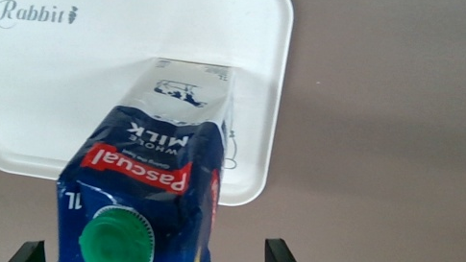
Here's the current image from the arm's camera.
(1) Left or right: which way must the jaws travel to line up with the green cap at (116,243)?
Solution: left
